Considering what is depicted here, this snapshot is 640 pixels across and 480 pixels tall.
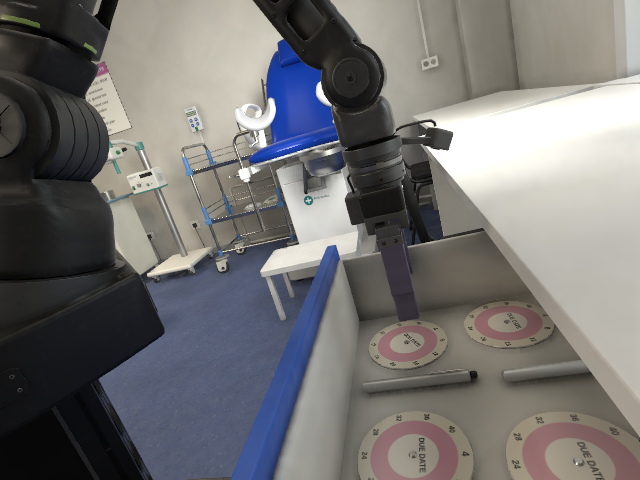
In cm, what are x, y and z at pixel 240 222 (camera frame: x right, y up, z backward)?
(-74.9, 16.5, -354.8)

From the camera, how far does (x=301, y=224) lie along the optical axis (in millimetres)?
2464

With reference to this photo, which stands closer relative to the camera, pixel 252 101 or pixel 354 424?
pixel 354 424

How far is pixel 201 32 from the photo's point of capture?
302.9 centimetres

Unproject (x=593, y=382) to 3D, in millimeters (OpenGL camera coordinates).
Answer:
(276, -144, -381)

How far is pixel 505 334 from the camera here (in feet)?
1.578

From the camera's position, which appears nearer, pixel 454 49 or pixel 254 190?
pixel 454 49

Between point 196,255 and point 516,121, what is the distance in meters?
2.832

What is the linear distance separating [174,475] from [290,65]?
8.083ft

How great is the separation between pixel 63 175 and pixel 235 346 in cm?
159.2

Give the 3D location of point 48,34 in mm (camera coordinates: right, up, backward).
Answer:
(-260, 197, -361)

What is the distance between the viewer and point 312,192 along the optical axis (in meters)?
2.378

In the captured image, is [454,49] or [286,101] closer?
[286,101]

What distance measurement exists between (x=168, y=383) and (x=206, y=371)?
0.180m

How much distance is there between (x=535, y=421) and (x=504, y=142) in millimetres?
674

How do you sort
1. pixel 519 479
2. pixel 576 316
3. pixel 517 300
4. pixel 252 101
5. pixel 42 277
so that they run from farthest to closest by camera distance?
1. pixel 252 101
2. pixel 517 300
3. pixel 42 277
4. pixel 519 479
5. pixel 576 316

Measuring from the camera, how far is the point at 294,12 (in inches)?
15.32

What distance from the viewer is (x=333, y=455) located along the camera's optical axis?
0.356 metres

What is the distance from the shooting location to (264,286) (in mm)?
2508

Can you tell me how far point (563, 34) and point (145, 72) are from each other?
3037 mm

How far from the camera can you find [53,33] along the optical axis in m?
0.359

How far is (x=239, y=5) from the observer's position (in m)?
2.915

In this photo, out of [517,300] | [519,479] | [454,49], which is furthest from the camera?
[454,49]
